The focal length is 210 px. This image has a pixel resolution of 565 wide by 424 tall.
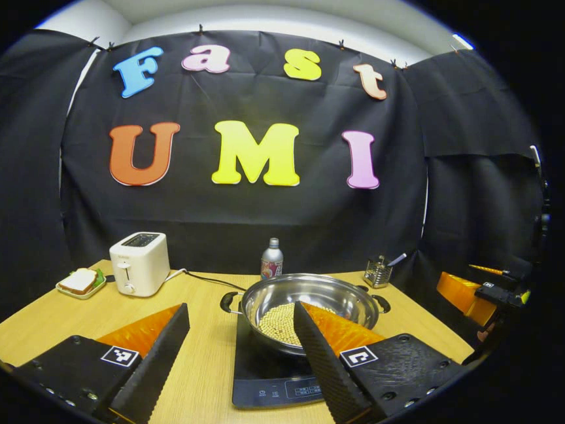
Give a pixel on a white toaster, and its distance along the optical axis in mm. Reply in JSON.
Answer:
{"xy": [138, 263], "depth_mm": 415}

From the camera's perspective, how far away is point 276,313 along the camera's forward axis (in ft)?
1.183

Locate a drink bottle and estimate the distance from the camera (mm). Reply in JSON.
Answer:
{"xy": [272, 259], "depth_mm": 546}

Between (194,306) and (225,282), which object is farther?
(225,282)

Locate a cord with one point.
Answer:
[209,279]

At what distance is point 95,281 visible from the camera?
387mm

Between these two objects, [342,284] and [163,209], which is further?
[163,209]

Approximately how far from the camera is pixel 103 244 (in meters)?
0.634

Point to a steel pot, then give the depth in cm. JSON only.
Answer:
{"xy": [346, 300], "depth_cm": 40.1}

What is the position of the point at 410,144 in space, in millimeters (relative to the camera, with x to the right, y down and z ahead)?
(658, -376, 861)

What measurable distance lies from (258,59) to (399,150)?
825 millimetres

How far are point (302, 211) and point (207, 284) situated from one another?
0.479 meters

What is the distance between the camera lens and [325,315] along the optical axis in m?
0.121

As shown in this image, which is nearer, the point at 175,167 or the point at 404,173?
the point at 175,167

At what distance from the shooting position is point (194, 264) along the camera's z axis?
0.763 m

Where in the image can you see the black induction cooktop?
[261, 377]

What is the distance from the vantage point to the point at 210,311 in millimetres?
439

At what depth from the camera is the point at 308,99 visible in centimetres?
83.7

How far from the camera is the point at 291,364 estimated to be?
25.2cm

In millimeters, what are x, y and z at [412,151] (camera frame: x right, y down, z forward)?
(666, -338, 861)

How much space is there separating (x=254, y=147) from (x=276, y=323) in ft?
2.298

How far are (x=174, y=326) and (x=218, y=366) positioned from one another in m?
0.285

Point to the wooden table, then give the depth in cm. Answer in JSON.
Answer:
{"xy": [91, 318], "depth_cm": 26.9}
